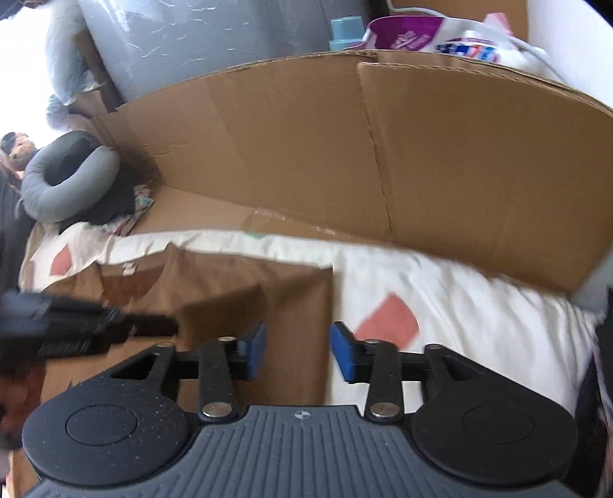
Quick one: point (128, 71) or point (320, 181), which is farther out from the camera? -> point (128, 71)
distance from camera to point (272, 46) (centimetres)? -> 25.7 cm
In terms of distance to the camera, which is greater: point (376, 93) or point (285, 333)? -> point (285, 333)
From point (298, 282), how far is point (272, 46) (centimetres)? -> 26.8 cm
distance point (285, 333) and point (376, 93)
(Unit: centimetres) -> 22.1 cm
